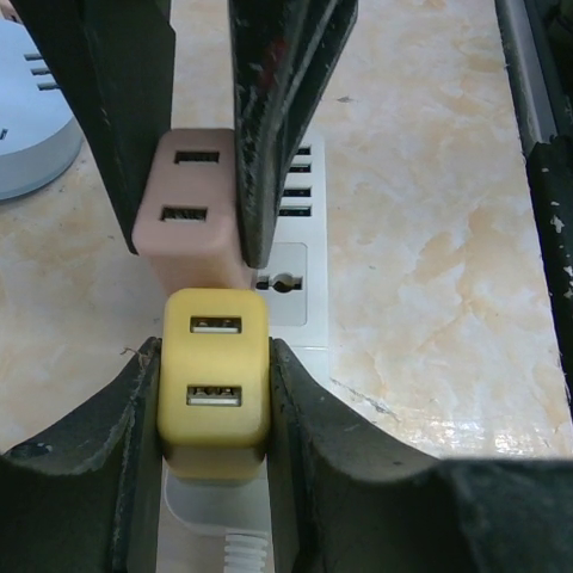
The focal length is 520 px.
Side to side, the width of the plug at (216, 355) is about 2.5 centimeters.
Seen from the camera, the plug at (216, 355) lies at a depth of 12.0 centimeters.
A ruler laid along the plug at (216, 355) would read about 4.6 centimeters.
